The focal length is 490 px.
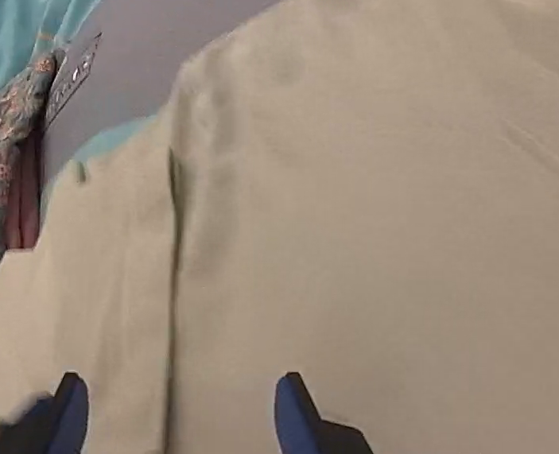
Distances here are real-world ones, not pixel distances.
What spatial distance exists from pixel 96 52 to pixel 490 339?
312mm

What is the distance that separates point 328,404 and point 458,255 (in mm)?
54

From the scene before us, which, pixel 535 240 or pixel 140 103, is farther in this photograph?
pixel 140 103

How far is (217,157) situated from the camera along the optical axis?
179 mm

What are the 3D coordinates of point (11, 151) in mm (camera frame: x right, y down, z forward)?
(-236, -72, 389)

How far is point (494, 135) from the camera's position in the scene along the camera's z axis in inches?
5.02

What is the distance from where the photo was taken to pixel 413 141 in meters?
0.140

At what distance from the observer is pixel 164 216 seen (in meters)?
0.184

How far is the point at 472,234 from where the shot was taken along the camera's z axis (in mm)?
124

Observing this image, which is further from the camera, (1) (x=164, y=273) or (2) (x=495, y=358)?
(1) (x=164, y=273)

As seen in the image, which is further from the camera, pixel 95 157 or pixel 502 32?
pixel 95 157

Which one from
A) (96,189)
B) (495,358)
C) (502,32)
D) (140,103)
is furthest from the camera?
(140,103)

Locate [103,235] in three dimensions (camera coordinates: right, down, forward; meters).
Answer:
(-0.073, 0.003, 0.197)

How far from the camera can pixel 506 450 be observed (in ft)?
0.337

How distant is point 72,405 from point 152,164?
117 millimetres

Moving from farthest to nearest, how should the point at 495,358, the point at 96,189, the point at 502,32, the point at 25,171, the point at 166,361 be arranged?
the point at 25,171 → the point at 96,189 → the point at 166,361 → the point at 502,32 → the point at 495,358

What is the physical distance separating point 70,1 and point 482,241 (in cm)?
50.3

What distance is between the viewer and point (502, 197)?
0.122 m

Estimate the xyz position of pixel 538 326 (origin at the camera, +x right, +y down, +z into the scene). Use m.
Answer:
(0.066, 0.023, 0.108)

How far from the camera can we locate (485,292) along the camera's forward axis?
0.388 feet

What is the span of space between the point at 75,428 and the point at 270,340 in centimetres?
6.8

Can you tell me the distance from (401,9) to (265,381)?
129 mm

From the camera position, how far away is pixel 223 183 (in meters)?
0.174
